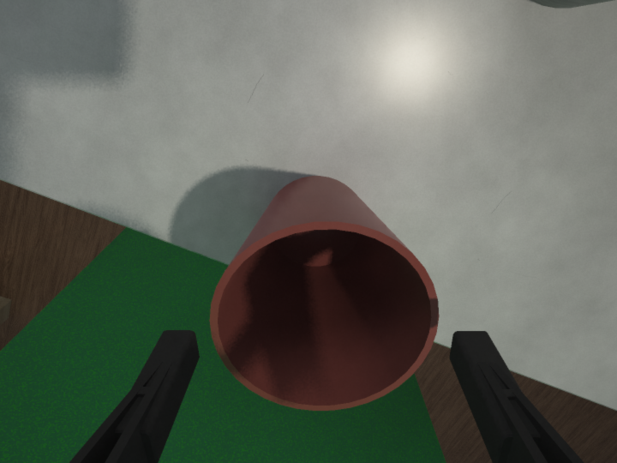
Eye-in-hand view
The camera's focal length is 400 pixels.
Of the spot at x=416, y=451 and the cup near x=323, y=303, the one in front from the camera's view is the cup near x=323, y=303.
The estimated depth of the spot at x=221, y=76 from the camera is 215 millimeters.
Depth comparison of the spot at x=82, y=351 and the spot at x=411, y=284: the farther is the spot at x=82, y=351.
Along the camera's viewing axis, the spot at x=407, y=423 is 595 millimeters out.
The distance from the camera to the spot at x=499, y=226 comes out to 254 millimeters.
